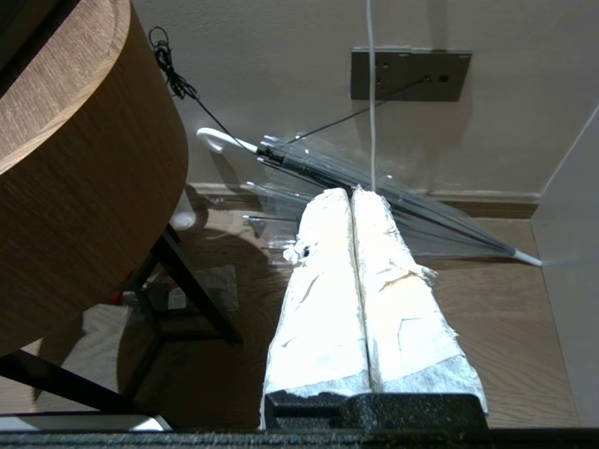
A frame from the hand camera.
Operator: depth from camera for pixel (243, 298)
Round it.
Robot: 85 centimetres
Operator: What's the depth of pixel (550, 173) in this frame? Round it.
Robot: 77 centimetres
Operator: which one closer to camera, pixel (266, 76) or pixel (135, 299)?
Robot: pixel (266, 76)
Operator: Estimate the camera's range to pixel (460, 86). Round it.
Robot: 62 centimetres
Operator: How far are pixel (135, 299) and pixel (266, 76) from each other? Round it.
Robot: 53 centimetres
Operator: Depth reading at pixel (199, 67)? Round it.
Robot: 65 centimetres
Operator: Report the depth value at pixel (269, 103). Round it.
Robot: 70 centimetres
